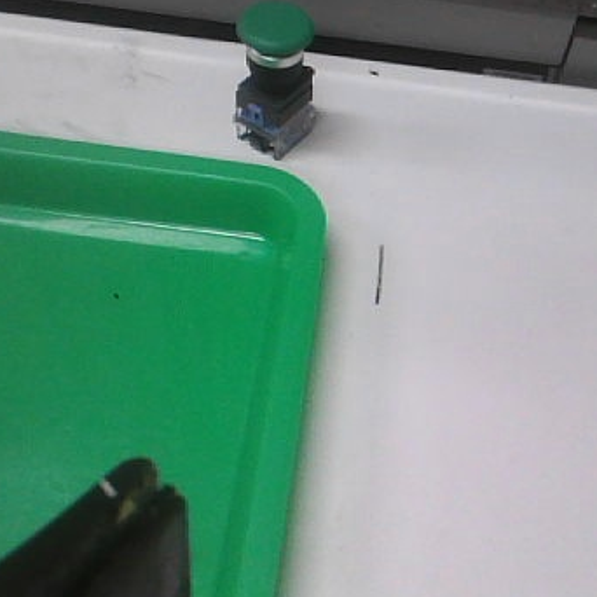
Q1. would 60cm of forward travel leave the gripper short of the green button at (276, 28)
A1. No.

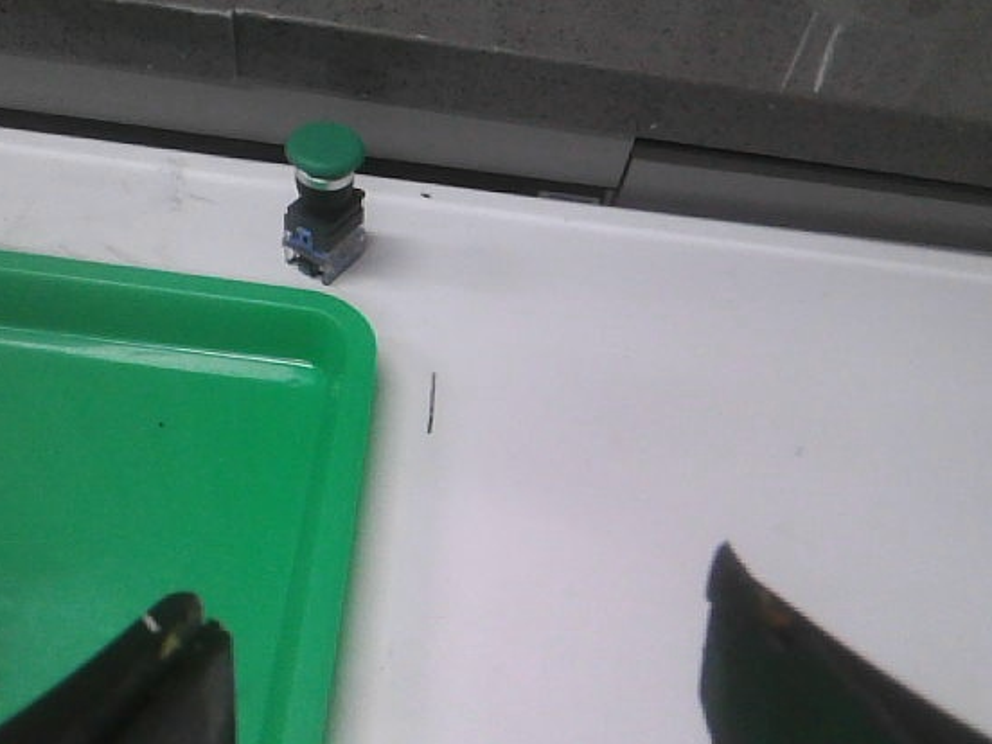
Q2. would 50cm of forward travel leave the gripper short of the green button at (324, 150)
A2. No.

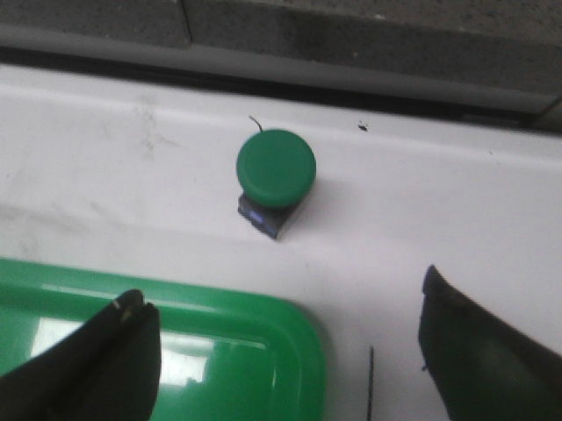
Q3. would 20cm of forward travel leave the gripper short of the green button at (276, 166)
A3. No.

